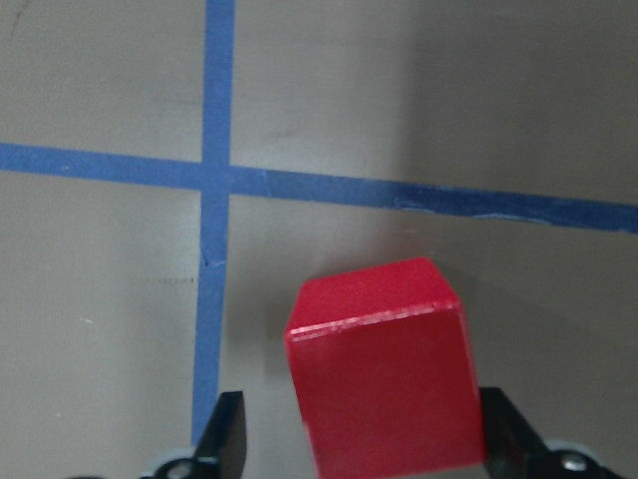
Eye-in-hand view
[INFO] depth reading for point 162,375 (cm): 18.3
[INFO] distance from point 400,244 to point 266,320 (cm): 5.8
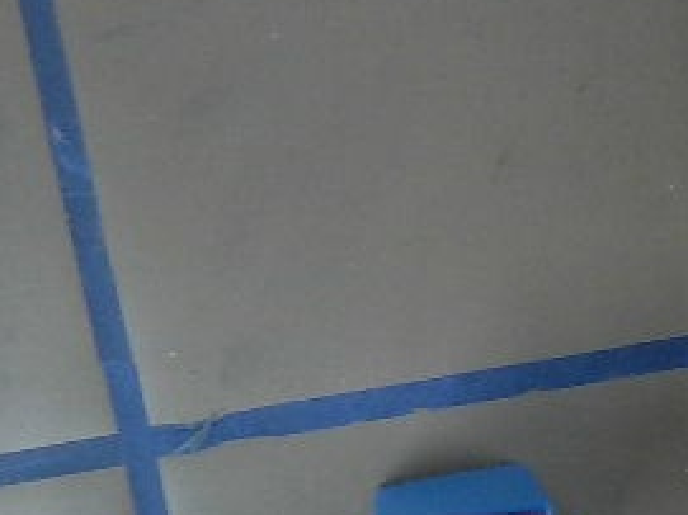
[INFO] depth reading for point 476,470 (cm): 35.3
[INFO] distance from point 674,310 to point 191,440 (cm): 15.1
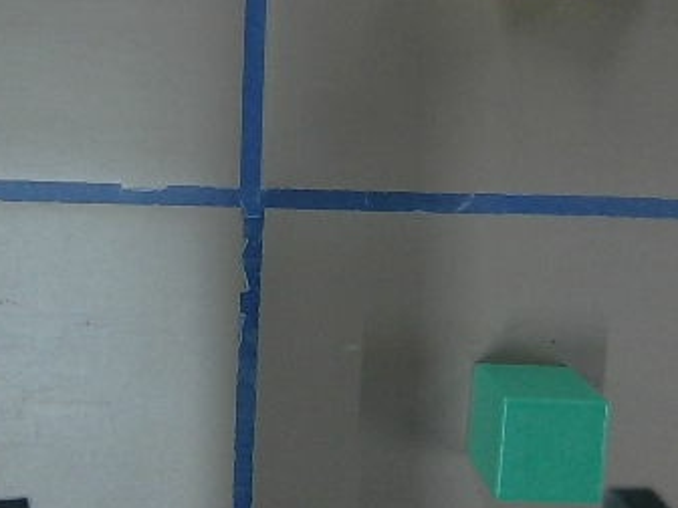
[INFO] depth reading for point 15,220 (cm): 43.7
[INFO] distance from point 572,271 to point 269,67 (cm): 18.0
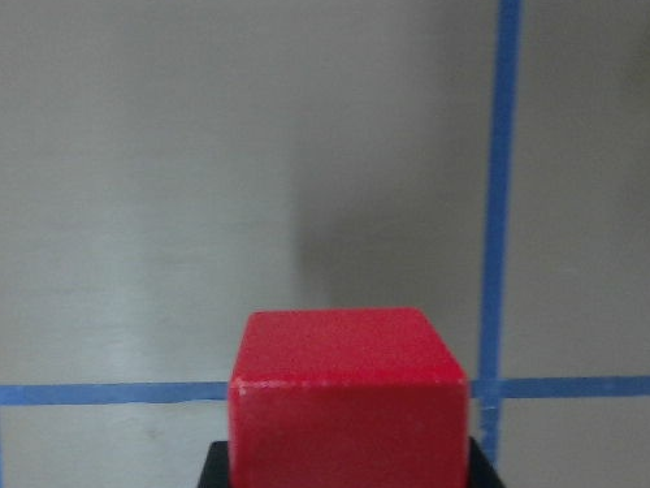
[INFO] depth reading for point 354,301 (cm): 28.7
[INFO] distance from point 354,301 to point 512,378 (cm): 8.5
